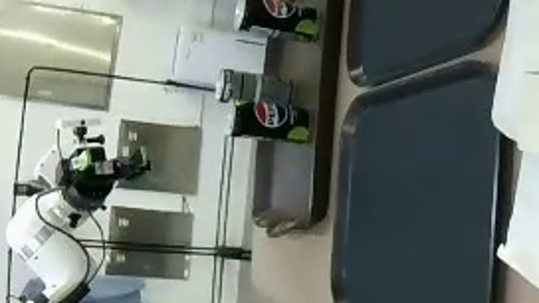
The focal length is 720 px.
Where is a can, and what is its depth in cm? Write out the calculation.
Pixel: (266, 121)
Endpoints: (230, 116), (309, 125)
Size in pixels = √((309 − 230)² + (125 − 116)²) = 80 px
Actual size ≈ 9.7 cm
Depth = focal length × actual size ÷ size in pixels = 720 × 9.7 ÷ 80 = 87.3 cm
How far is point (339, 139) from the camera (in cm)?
77.9
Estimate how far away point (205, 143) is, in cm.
308.8
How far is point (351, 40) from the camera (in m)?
0.760
